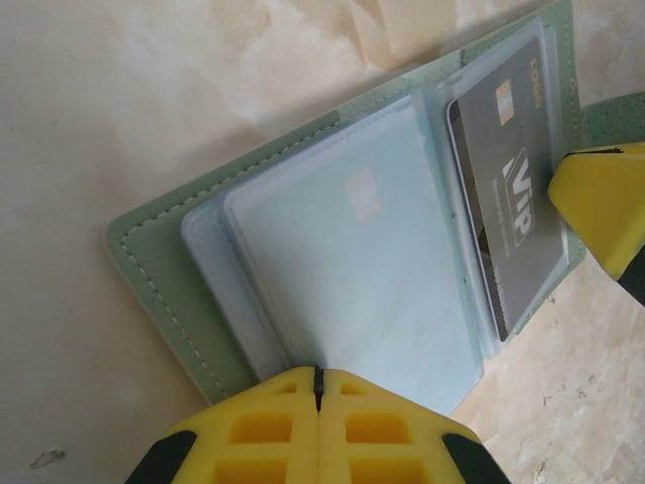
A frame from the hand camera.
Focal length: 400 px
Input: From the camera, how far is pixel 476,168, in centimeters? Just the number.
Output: 11.3
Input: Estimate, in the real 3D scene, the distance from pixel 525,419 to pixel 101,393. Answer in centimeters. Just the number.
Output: 17.6
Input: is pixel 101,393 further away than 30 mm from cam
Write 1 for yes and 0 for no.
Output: 1
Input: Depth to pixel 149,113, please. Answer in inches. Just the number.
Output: 2.9
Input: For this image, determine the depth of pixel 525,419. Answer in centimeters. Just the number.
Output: 17.6
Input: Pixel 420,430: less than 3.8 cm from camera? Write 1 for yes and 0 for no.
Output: 0
